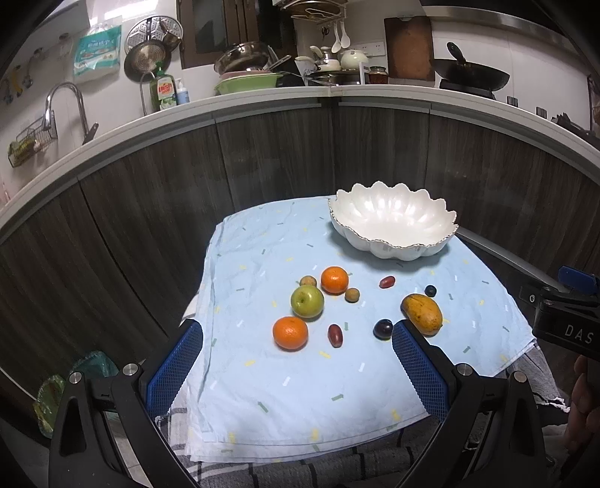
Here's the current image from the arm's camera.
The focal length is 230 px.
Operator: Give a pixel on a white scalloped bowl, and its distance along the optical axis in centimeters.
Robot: column 394, row 222, 52.1 centimetres
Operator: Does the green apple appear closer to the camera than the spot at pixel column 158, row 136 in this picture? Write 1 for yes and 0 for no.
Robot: 1
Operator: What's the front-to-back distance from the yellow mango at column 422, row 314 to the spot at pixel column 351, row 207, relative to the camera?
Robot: Close to 26.6 centimetres.
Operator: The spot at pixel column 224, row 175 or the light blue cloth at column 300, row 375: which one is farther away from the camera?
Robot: It would be the spot at pixel column 224, row 175.
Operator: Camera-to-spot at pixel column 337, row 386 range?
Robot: It's about 24.3 centimetres away.
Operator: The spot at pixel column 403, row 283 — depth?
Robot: Roughly 36.7 centimetres from the viewpoint.
